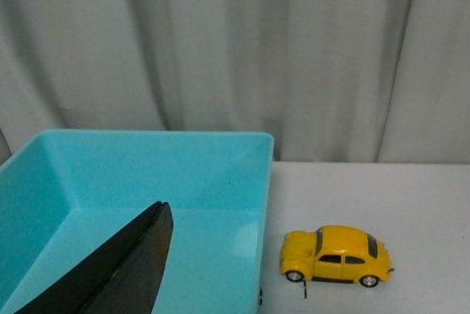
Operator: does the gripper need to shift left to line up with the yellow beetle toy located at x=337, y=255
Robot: No.
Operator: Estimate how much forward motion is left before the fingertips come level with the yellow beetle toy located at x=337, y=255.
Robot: 0.18 m.
